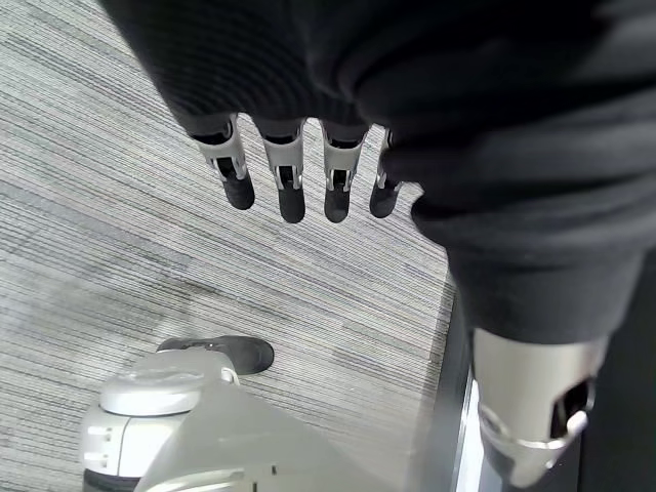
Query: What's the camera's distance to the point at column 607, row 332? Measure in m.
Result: It's roughly 0.059 m from the lens.
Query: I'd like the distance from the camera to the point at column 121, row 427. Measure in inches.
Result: I'd say 7.8 in.
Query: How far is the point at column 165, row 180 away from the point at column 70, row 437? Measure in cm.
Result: It comes to 40.3 cm.
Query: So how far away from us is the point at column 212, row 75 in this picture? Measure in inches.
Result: Around 2.7 in.
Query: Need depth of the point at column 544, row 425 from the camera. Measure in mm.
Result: Its depth is about 71 mm.
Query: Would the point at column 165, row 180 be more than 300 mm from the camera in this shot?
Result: Yep
